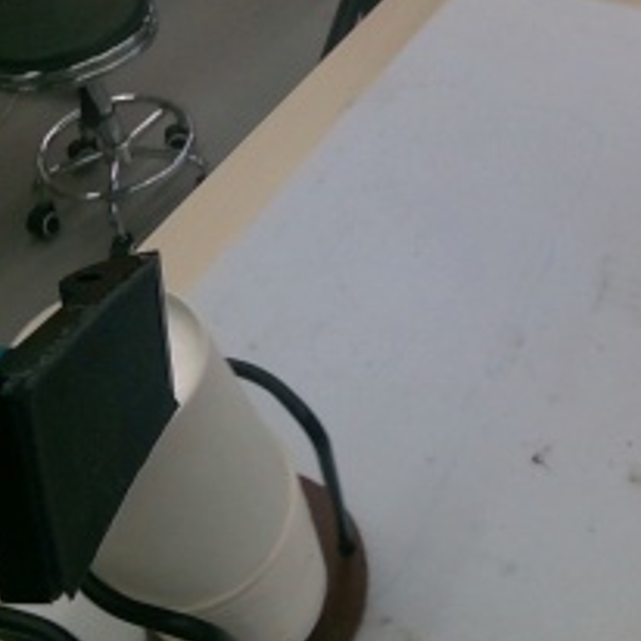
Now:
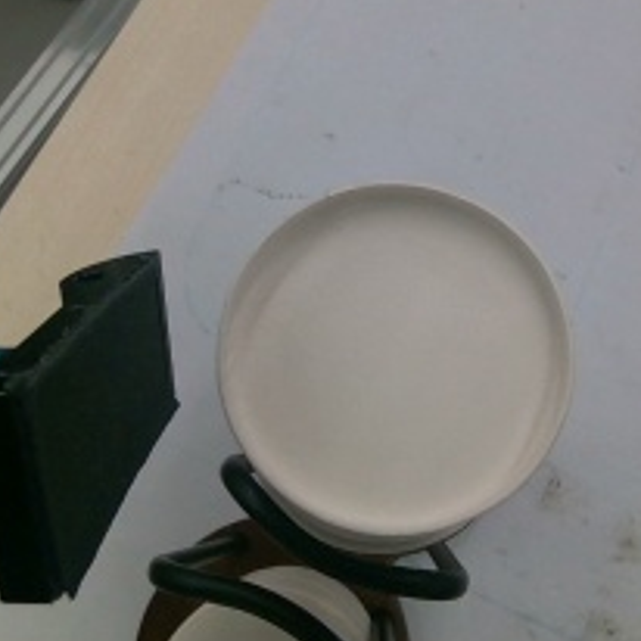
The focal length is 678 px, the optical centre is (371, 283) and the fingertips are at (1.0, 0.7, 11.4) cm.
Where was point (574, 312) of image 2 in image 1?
[439, 491]
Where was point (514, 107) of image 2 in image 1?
[404, 326]
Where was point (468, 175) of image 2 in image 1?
[360, 377]
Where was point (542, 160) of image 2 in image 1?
[422, 366]
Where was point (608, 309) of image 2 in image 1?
[469, 489]
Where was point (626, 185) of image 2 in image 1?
[492, 386]
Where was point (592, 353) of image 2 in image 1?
[452, 527]
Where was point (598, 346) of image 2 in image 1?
[458, 522]
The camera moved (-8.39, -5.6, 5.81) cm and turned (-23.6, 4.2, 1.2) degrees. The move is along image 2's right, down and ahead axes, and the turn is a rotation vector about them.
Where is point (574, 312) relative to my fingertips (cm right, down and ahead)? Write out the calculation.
Same point in image 1: (439, 491)
Lens distortion: small
Without the rotation = (439, 491) rotated by (23.6, -4.2, -1.2) degrees = (388, 204)
Disparity in x = 388 - 574 = -186 px
Pixels from centre = 388 - 371 = 17 px
Depth = (focal length * move right - pixels from centre * move ahead) / disparity = (678 * (-8.39) - 17 * 5.81) / (-186) = (-5688.42 - 98.77) / (-186) = -5787.19 / (-186) = 31.1 cm
Right of the camera = (x - centre x) * depth / focal length = (574 - 371) * 31.1 / 678 = 9.3 cm
Down from the camera = (y - centre y) * depth / focal length = (312 - 283) * 31.1 / 678 = 1.3 cm
Offset = (right, down, depth) - fingertips = (9.3, 1.3, 31.1) - (1.0, 0.7, 11.4) = (8.3, 0.6, 19.7) cm
Between the fingers? no
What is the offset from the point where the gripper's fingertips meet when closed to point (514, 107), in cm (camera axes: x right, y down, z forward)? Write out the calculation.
Same point in image 1: (404, 326)
Lens distortion: small
Without the rotation = (404, 326) rotated by (23.6, -4.2, -1.2) degrees = (352, 36)
Disparity in x = 352 - 514 = -162 px
Pixels from centre = 352 - 371 = -19 px
Depth = (focal length * move right - pixels from centre * move ahead) / disparity = (678 * (-8.39) - (-19) * 5.81) / (-162) = (-5688.42 - (-110.39)) / (-162) = -5578.03 / (-162) = 34.4 cm
Right of the camera = (x - centre x) * depth / focal length = (514 - 371) * 34.4 / 678 = 7.3 cm
Down from the camera = (y - centre y) * depth / focal length = (107 - 283) * 34.4 / 678 = -8.9 cm
Offset = (right, down, depth) - fingertips = (7.3, -8.9, 34.4) - (1.0, 0.7, 11.4) = (6.3, -9.6, 23.0) cm
Between the fingers? no
